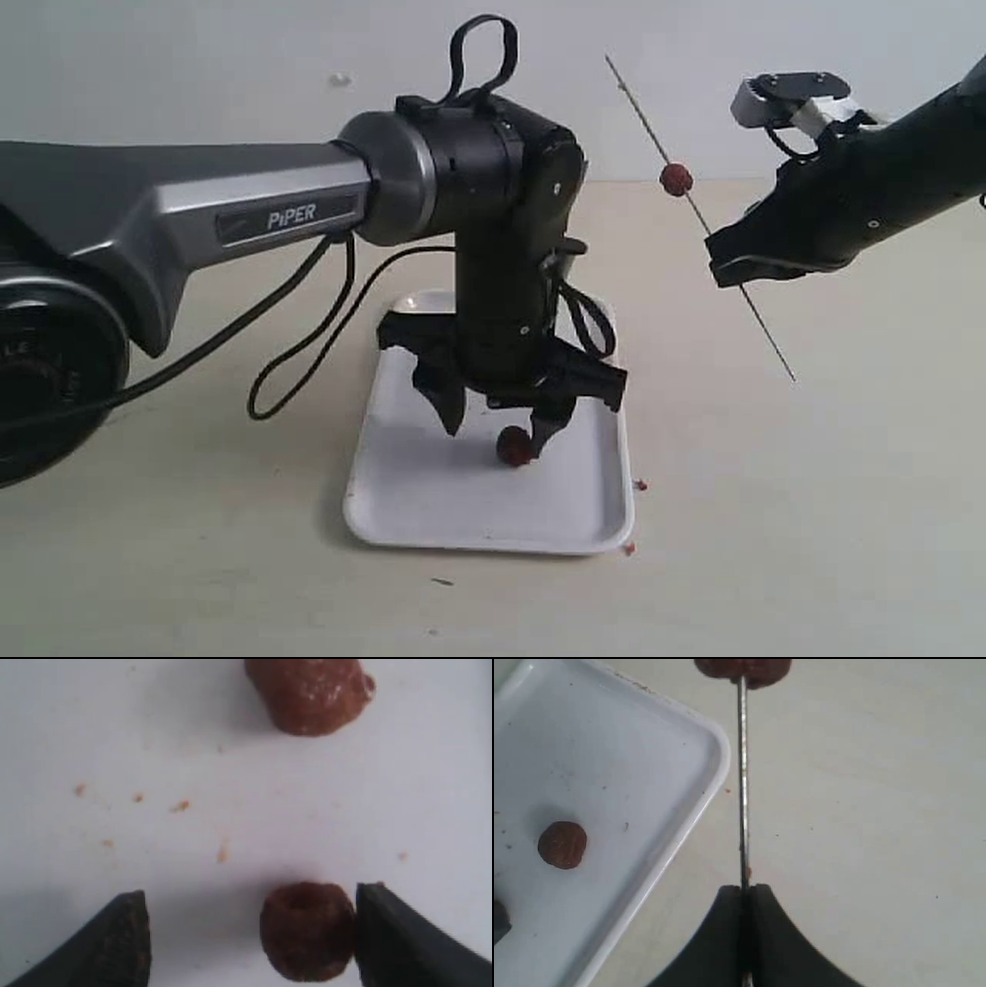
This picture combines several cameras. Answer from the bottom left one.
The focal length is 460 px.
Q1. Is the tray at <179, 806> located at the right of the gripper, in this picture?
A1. Nope.

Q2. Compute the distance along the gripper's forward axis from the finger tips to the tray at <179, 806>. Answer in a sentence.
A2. The tray at <179, 806> is 0.8 inches ahead.

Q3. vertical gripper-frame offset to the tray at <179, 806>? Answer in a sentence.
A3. Shift 0.9 inches up to line up.

